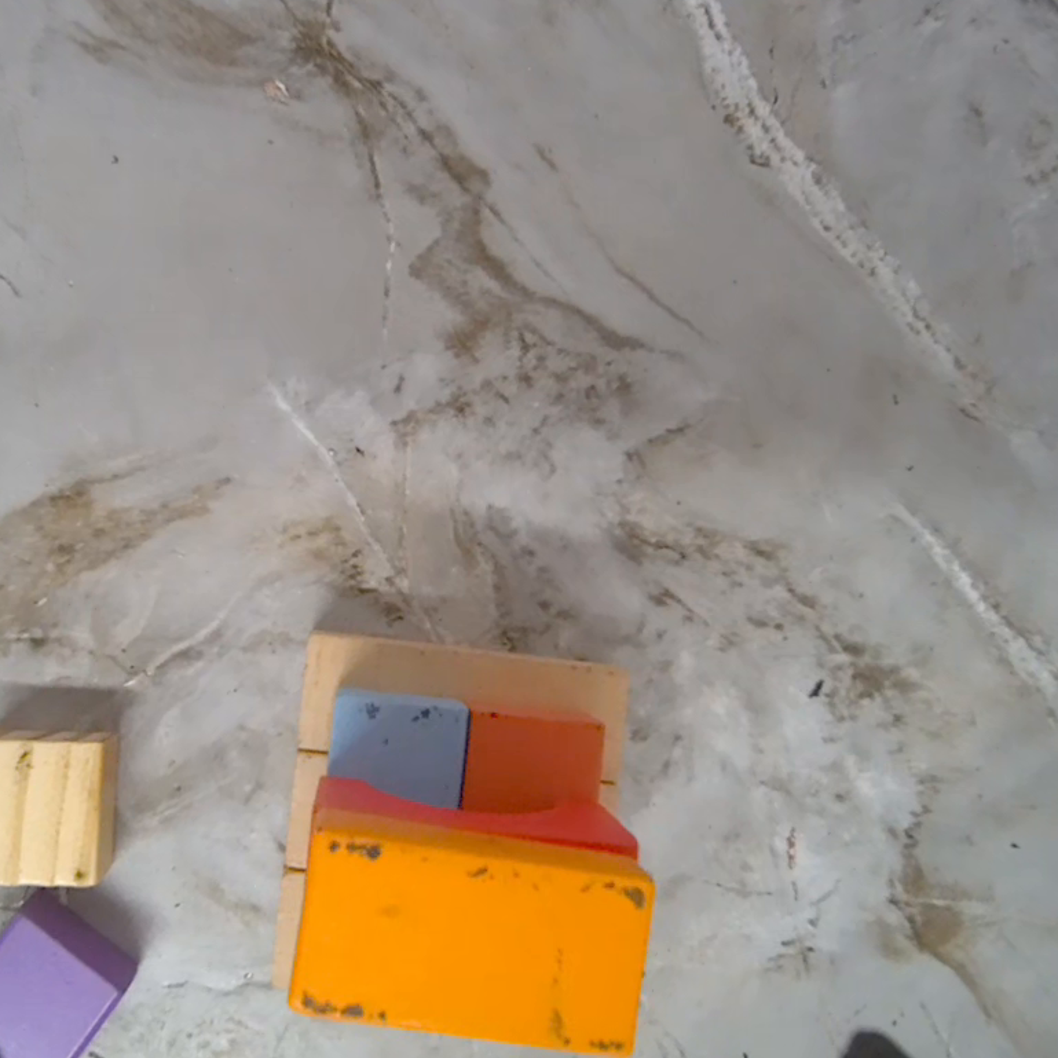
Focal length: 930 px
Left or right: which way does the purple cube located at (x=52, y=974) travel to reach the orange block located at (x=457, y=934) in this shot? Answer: Right
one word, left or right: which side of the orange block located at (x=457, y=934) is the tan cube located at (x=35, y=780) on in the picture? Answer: Left
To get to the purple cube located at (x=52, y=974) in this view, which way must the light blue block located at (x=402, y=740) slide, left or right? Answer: Left
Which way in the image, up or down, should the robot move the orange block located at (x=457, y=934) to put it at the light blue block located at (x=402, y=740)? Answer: Up
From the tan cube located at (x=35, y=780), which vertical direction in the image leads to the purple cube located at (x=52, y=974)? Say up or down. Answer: Down
